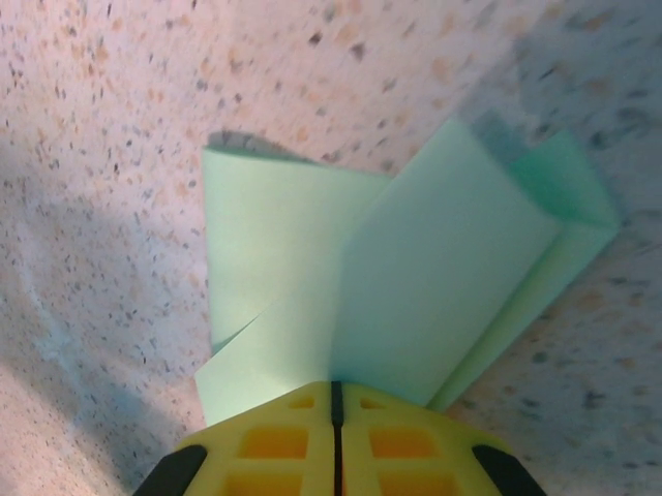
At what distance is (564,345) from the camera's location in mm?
64

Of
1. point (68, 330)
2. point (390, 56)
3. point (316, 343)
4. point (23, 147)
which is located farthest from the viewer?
point (68, 330)

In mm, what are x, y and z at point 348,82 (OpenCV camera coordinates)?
(3, -29, 68)

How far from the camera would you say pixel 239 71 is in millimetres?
79

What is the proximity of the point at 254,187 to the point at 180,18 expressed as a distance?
0.123ft

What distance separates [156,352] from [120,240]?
3.9 centimetres

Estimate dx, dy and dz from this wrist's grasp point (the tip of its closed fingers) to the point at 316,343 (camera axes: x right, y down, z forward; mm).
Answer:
(-5, -14, -3)

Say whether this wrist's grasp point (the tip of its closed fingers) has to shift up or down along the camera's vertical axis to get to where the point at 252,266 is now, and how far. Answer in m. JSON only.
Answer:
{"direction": "up", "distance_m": 0.031}

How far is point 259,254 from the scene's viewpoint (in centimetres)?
9.1

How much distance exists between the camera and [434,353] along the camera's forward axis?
77 mm

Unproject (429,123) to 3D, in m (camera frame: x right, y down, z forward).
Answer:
(0.015, -0.020, 0.064)

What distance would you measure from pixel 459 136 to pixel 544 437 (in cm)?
5.5

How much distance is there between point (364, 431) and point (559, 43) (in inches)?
2.50

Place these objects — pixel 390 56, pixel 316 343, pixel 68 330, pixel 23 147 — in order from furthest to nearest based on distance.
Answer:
pixel 68 330 > pixel 23 147 > pixel 316 343 > pixel 390 56

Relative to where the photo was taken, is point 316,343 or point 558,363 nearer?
point 558,363

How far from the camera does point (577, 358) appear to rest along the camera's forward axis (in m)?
0.064

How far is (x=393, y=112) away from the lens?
66 mm

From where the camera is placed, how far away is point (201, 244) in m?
0.102

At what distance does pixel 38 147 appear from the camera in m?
0.127

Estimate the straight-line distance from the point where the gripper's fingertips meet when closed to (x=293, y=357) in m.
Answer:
0.015

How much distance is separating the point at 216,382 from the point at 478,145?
0.308 ft

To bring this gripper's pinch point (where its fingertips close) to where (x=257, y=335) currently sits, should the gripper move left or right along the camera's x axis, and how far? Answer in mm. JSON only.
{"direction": "left", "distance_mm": 20}

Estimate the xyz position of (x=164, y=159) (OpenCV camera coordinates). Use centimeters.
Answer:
(-4.1, -2.3, 9.8)

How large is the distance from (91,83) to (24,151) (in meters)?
0.050

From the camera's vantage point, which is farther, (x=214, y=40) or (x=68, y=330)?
(x=68, y=330)

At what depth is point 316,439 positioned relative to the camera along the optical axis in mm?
64

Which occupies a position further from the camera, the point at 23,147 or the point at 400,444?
the point at 23,147
